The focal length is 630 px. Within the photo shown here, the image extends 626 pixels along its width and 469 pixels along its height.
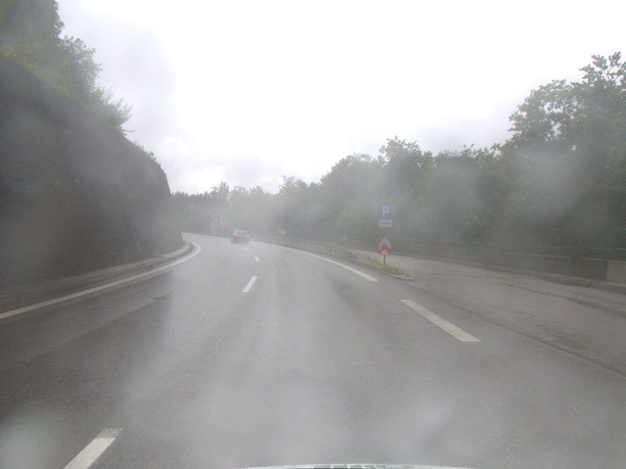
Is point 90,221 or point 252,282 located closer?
point 252,282

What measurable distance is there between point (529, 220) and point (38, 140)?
3419 centimetres

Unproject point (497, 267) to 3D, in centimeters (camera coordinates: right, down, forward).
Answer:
(952, 164, 3241)

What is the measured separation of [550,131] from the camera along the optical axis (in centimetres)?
5690

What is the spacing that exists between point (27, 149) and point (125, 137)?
51.9ft

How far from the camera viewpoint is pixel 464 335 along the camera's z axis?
31.5 ft

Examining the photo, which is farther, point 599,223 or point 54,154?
point 599,223

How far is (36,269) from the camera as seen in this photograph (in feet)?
55.2

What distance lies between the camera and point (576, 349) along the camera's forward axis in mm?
8451

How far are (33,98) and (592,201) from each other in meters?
28.0

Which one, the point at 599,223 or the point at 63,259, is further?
the point at 599,223

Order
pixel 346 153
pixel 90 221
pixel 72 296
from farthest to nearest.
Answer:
pixel 346 153, pixel 90 221, pixel 72 296

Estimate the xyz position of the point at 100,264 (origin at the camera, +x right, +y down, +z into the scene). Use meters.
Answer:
(-7.45, 1.00, 22.43)

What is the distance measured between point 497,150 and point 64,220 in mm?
51450

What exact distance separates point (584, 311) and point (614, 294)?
20.0ft

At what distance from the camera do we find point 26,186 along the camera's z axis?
1776cm

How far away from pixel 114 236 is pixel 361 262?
10.1 m

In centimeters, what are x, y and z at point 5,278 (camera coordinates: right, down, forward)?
(-717, 97, 1495)

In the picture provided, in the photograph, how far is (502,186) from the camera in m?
51.8

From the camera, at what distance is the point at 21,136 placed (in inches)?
709

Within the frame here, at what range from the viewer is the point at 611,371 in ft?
22.8

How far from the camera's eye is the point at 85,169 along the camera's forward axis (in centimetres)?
2367

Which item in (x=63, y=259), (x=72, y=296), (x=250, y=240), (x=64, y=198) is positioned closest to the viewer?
(x=72, y=296)
